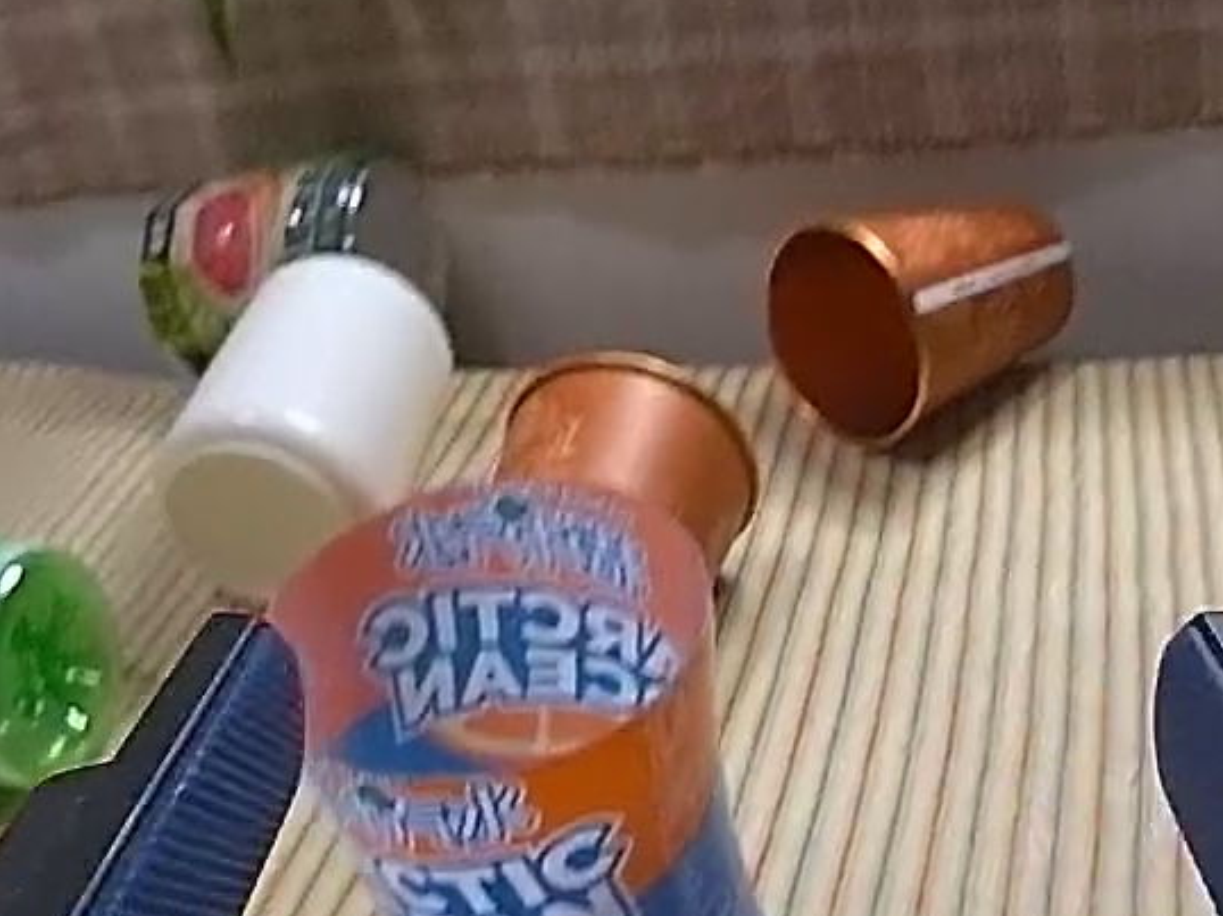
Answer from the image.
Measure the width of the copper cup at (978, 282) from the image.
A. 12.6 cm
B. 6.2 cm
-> B
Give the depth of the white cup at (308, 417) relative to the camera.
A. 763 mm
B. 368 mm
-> B
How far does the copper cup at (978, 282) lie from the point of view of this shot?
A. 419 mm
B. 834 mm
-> A
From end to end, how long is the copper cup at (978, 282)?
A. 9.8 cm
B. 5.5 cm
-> A
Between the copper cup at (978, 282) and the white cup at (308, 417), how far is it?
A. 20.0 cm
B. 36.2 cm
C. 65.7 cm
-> A
